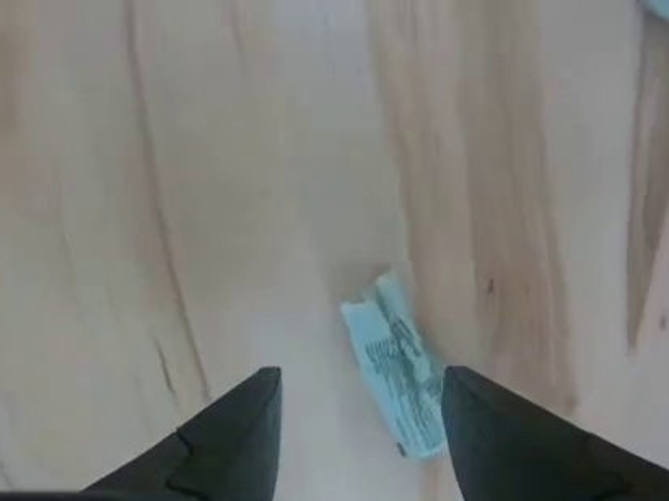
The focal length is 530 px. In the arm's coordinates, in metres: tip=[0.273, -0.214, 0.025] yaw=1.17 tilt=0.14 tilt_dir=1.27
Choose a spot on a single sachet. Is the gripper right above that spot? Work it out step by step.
Single sachet: pixel (393, 383)
Where the gripper would land: (331, 319)
Error right in the image ≈ 0.016 m
Error up in the image ≈ -0.016 m
Image right, in the arm's axes = (cos(yaw), sin(yaw)) = (cos(1.17), sin(1.17)) = (0.390, 0.921)
Image up, in the arm's axes = (-sin(yaw), cos(yaw)) = (-0.921, 0.390)
Move = error right × image right + error up × image up = 0.016 × (0.390, 0.921) + (-0.016) × (-0.921, 0.390) = (0.021, 0.008) m
Target = tip + move = (0.273, -0.214) + (0.021, 0.008) = (0.294, -0.206) m
Distance to move = √(0.021² + 0.008²) = 0.022 m
Lined up (within 0.02 m)? 0.022 ≥ 0.02, so no
